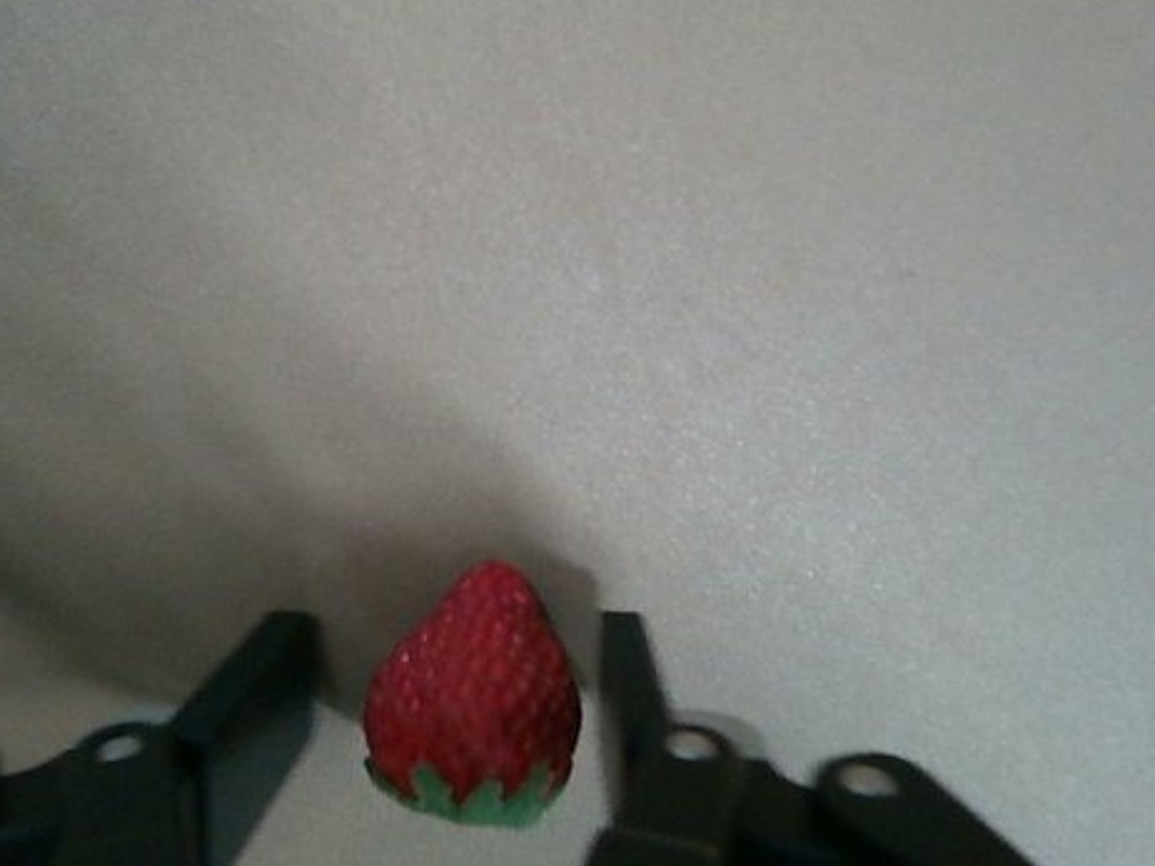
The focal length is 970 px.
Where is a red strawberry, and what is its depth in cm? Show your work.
Position in the image: (470, 715)
Opposite edges: (401, 800), (556, 638)
Size in pixels = sqrt((556 - 401)^2 + (800 - 638)^2) = 224 px
Actual size ≈ 3.0 cm
Depth = focal length * actual size / size in pixels = 970 * 3.0 / 224 = 13.0 cm
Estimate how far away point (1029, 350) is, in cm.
16.6
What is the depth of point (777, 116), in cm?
15.3
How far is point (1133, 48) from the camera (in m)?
0.162
